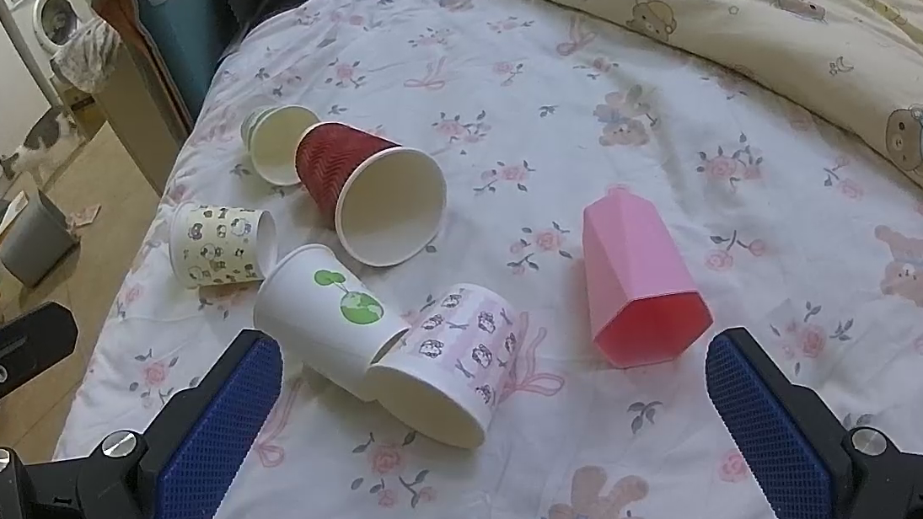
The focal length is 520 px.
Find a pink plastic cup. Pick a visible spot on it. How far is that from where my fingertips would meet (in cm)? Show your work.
Where the fingertips would meet: at (497, 329), depth ≈ 12.9 cm
Pink plastic cup: at (641, 284), depth ≈ 24.9 cm
Ahead = object depth − fingertip depth = 24.9 − 12.9 = 12.0 cm
Right of the fingertips ≈ 7.3 cm
Down from the fingertips ≈ 1.3 cm
Straight-line distance = √(ahead² + right² + down²) = √(12.0² + 7.3² + 1.3²) = 14.1 cm
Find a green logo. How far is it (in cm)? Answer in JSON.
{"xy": [362, 308], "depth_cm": 27.2}
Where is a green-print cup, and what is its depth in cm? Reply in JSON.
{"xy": [275, 136], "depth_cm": 42.1}
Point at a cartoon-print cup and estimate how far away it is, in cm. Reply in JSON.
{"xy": [220, 246], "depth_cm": 33.2}
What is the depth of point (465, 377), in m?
0.234
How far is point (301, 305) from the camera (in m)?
0.268
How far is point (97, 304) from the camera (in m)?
1.019
